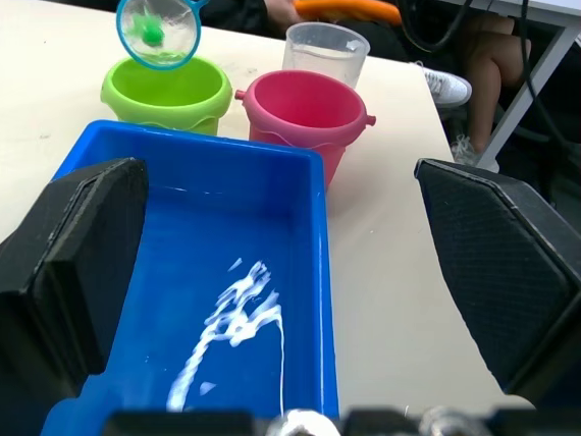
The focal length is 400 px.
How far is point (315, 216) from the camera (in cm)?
26.2
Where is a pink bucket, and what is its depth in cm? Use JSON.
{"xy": [297, 108], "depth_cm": 39.0}
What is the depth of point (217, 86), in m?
0.38
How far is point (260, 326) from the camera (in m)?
0.27
